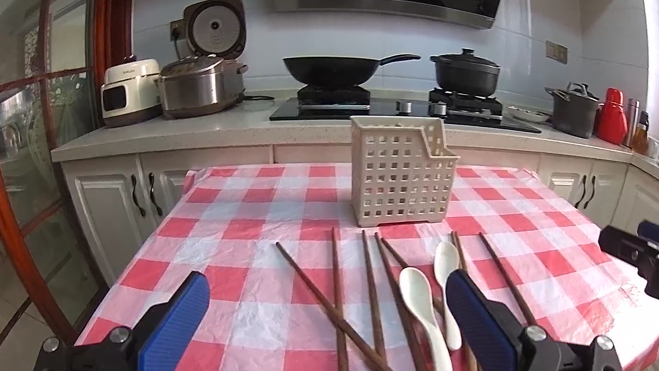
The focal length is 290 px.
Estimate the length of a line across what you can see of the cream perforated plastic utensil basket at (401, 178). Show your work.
Real size ≈ 16.2 cm
Edges: (404, 117), (405, 222)
Size in the image = √((405 − 404)² + (222 − 117)²) = 105 px
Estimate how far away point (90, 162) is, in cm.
65.2
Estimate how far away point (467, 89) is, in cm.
79.7
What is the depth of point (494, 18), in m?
0.894
